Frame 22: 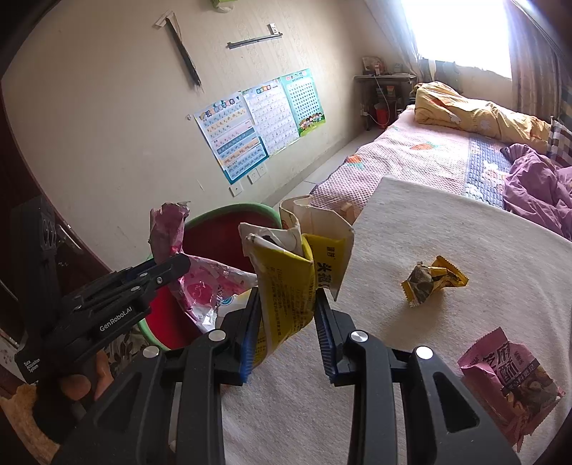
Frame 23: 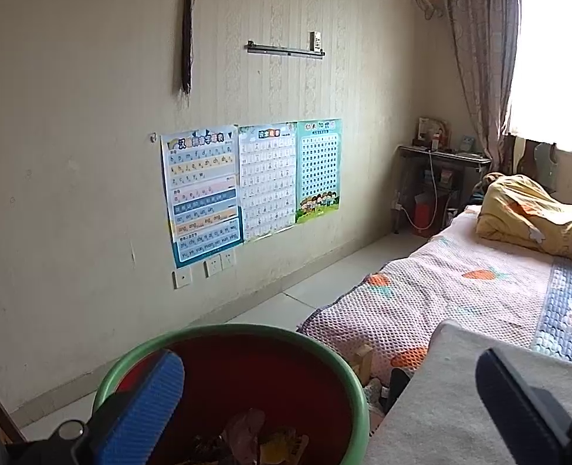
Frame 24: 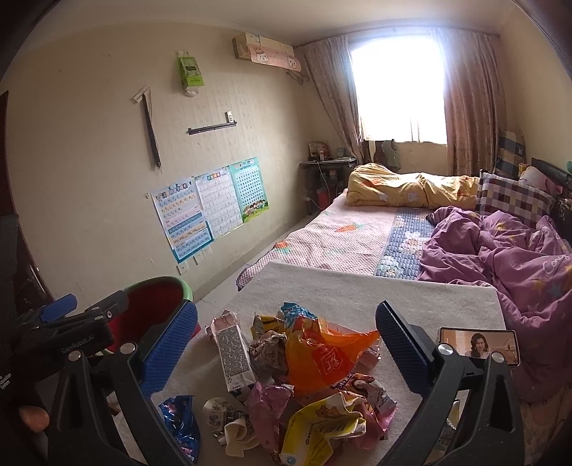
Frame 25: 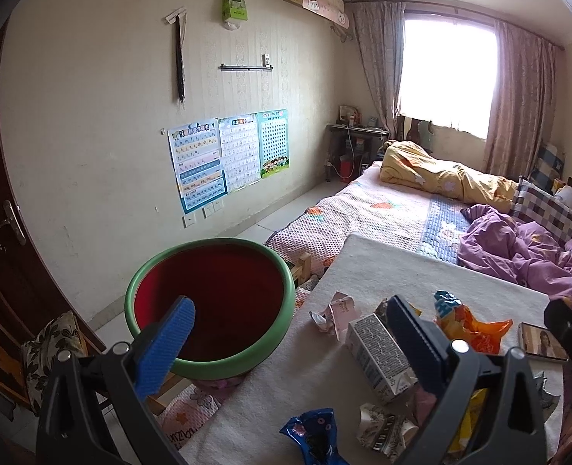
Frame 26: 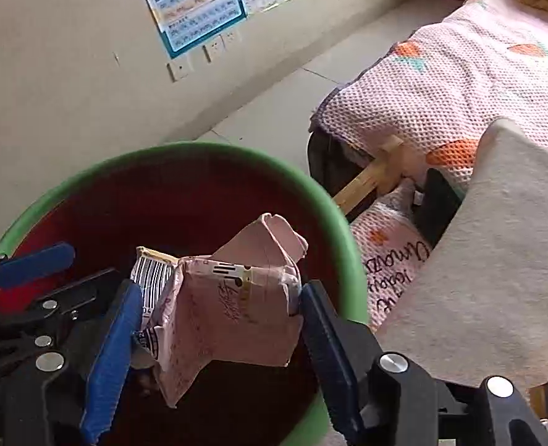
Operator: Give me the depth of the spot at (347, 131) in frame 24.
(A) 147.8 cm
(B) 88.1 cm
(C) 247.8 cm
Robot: C
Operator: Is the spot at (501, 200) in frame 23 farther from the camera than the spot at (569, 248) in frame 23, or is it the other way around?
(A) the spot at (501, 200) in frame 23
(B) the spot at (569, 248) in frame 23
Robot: A
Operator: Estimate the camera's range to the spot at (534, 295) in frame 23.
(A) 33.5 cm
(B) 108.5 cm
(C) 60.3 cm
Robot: B
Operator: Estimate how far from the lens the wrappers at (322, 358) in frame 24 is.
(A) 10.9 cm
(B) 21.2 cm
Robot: B
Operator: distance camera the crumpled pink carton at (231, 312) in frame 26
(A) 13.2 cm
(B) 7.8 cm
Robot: A
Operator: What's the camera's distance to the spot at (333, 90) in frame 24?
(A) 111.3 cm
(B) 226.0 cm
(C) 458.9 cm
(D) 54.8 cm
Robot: B
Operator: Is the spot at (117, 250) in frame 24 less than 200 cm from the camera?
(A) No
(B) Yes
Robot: B
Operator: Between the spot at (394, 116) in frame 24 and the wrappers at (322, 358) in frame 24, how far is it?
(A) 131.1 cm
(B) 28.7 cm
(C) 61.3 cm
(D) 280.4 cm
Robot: D
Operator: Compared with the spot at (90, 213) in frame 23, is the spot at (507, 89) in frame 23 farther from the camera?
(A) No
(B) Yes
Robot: B
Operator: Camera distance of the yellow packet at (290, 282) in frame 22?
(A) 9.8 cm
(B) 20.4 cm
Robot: A
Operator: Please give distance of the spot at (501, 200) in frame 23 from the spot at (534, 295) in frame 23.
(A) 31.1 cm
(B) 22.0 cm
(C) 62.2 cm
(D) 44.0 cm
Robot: C
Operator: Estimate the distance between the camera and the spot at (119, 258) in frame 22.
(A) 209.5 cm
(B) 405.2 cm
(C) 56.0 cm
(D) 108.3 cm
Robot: D
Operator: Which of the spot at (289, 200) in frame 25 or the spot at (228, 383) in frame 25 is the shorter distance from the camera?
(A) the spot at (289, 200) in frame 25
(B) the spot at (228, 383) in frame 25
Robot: B
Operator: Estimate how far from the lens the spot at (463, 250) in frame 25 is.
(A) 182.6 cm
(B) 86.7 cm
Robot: B
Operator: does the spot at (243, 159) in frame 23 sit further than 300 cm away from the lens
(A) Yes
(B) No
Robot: B
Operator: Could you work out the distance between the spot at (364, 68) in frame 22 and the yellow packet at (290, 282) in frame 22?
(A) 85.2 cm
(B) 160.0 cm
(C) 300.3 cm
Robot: C
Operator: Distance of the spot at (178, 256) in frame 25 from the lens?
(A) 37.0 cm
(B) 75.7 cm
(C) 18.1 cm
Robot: A
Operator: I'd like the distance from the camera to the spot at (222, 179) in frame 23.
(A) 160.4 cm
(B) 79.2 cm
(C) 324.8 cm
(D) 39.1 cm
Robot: A
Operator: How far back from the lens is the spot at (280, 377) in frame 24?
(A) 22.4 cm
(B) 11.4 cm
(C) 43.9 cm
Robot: A
